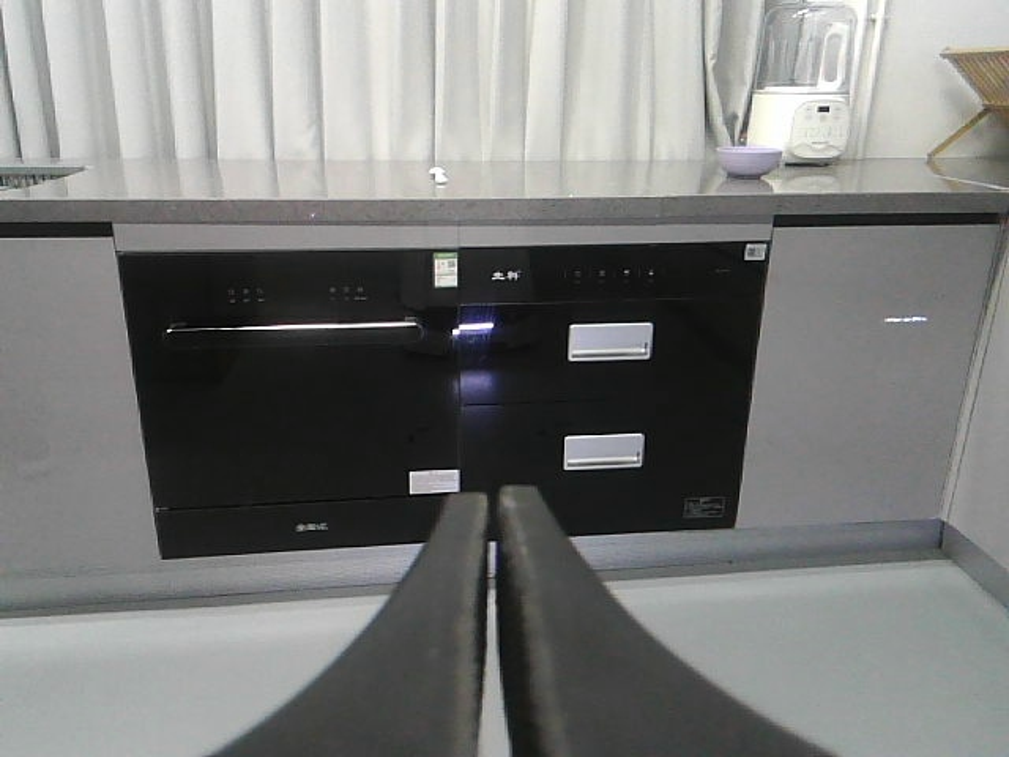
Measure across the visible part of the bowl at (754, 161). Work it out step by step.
Actual size ≈ 11.6 cm
Opposite edges: (719, 161), (779, 161)
Apparent size = 779 - 719 = 60 px
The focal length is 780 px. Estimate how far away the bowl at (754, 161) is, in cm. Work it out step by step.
Depth = focal length × actual size / apparent size = 780 × 11.6 / 60 = 150.8 cm
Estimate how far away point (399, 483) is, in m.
1.544
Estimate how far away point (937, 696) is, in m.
1.408
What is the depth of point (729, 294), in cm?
149.0
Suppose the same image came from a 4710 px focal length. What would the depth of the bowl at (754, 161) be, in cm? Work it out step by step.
Depth = focal length × actual size / apparent size = 4710 × 11.6 / 60 = 910.6 cm
